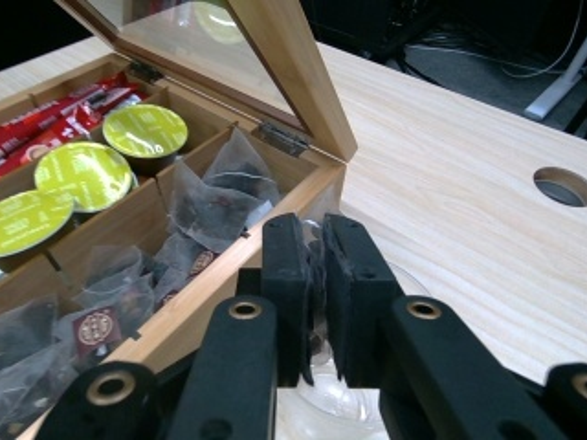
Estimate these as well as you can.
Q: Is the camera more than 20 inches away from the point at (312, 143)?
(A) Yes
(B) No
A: (B)
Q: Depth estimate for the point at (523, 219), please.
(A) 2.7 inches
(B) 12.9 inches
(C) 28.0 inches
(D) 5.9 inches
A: (B)
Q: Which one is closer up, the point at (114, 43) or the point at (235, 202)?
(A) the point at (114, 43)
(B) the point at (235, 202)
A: (B)
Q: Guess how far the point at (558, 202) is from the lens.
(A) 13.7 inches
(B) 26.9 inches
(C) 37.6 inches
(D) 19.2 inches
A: (A)
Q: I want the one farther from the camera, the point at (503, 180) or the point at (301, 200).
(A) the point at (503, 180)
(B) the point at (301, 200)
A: (A)
